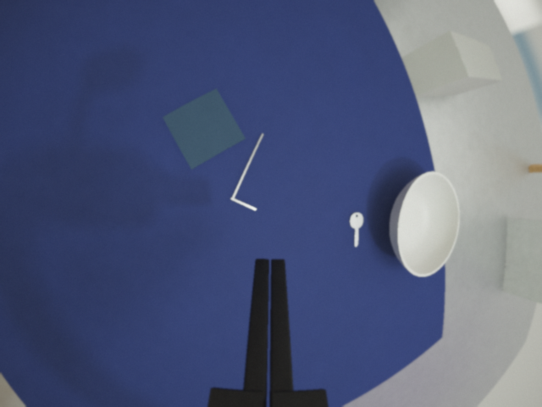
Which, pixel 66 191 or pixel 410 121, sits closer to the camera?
pixel 66 191

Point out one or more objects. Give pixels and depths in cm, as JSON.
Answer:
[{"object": "bowl", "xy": [424, 223], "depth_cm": 33.3}, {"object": "tile", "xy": [203, 128], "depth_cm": 24.9}, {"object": "hex key", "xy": [243, 175], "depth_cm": 26.2}]

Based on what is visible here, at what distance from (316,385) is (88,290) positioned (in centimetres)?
35.3

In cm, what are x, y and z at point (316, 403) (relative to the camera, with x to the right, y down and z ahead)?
(1.5, 6.7, 6.2)

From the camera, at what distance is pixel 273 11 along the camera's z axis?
0.26m

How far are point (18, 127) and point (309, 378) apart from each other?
54.5 cm

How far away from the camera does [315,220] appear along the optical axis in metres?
0.29

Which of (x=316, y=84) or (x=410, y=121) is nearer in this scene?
(x=316, y=84)

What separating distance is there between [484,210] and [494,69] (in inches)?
40.40

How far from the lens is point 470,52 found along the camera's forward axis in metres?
0.74

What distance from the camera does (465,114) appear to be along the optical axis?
1.24 metres

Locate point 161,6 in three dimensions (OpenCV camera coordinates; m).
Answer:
(-0.143, -0.257, 0.224)

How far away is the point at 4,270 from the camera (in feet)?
0.60

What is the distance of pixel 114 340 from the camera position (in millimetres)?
232

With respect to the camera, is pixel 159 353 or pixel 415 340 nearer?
pixel 159 353

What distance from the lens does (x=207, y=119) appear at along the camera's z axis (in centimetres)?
24.9

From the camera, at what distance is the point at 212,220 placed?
0.849 feet

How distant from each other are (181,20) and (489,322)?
9.950 ft
